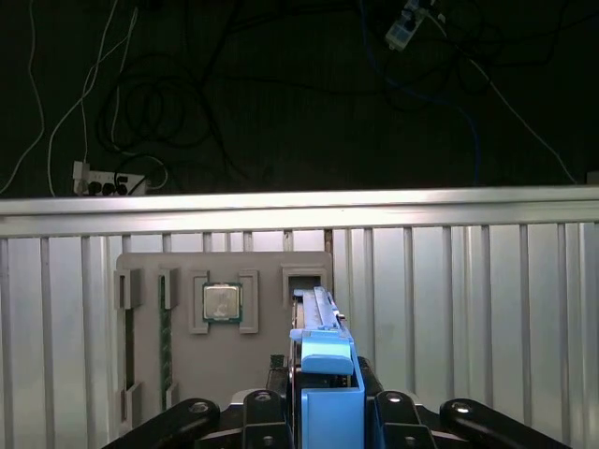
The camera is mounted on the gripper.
Input: I'm about to grab the processor chip. How wide is it?
Output: 0.035 m.
Input: What's the distance to the processor chip from the camera position?
Output: 0.344 m.
